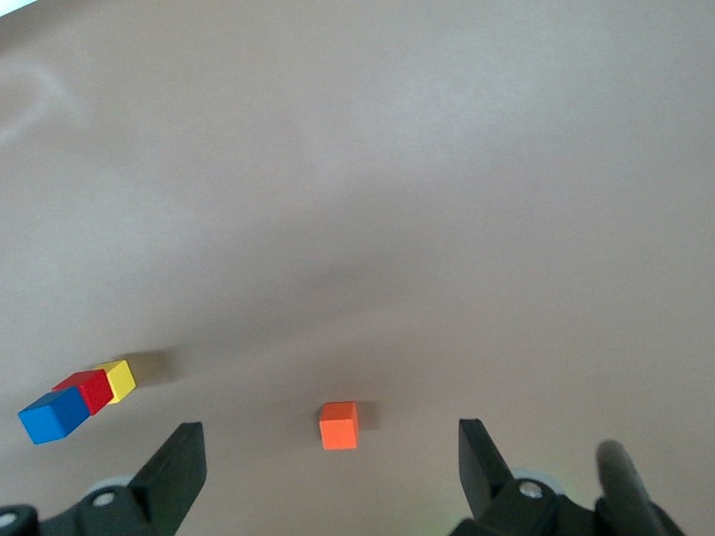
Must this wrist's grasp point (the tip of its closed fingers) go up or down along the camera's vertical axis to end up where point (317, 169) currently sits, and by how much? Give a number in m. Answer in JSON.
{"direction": "up", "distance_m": 0.196}

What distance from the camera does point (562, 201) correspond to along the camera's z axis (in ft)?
1.875

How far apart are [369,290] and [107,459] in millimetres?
553

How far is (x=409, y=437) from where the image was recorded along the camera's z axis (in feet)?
2.248

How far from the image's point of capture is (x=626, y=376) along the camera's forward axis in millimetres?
630

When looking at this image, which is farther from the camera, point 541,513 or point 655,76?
point 655,76

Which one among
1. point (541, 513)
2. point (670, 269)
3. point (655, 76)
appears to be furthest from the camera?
point (670, 269)

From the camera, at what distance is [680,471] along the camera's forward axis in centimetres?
66.5

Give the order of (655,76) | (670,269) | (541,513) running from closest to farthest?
(541,513), (655,76), (670,269)

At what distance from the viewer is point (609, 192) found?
56.3 cm

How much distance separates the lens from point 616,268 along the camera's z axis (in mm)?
588

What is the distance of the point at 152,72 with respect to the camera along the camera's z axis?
1.861 ft

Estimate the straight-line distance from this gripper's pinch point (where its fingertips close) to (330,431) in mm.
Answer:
507

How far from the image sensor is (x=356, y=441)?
0.641 metres

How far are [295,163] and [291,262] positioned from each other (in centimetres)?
14.0

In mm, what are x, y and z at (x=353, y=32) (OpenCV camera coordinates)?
(-8, -297, 538)

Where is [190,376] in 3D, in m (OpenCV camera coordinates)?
(-0.270, 0.171, 0.686)

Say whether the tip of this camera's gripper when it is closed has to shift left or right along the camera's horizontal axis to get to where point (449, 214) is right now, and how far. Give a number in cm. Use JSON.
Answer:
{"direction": "right", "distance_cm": 13.2}

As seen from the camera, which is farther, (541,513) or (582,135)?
(582,135)

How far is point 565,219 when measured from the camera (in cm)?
57.7

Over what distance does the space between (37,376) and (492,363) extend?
733 mm

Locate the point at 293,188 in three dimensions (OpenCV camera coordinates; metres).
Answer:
(-0.092, -0.112, 0.595)

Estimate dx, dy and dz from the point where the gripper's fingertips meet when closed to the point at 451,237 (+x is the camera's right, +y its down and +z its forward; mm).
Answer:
(137, -105, 431)

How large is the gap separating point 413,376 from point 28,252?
2.015 ft

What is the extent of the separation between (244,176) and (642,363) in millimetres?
629

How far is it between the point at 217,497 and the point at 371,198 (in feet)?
1.911

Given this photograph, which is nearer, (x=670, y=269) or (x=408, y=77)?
(x=408, y=77)
